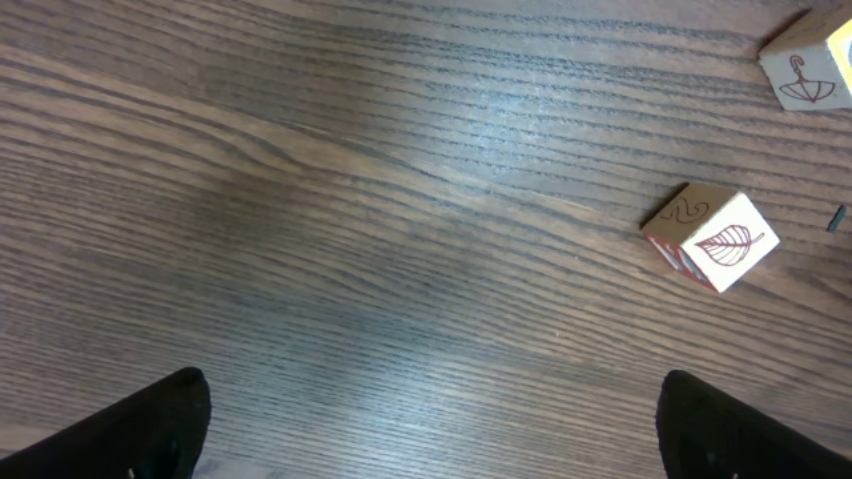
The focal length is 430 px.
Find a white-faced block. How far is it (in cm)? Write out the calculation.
Location: (711, 234)
Opposite edges: (677, 196), (746, 272)
Apparent span = sqrt((746 - 677)^2 + (272 - 196)^2) = 103 px
Physical span ≈ 4.0 cm
Depth = focal length * physical span / apparent span = 430 * 4.0 / 103 = 16.7 cm
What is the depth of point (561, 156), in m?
0.185
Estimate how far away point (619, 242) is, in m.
0.196
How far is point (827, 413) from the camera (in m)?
0.227
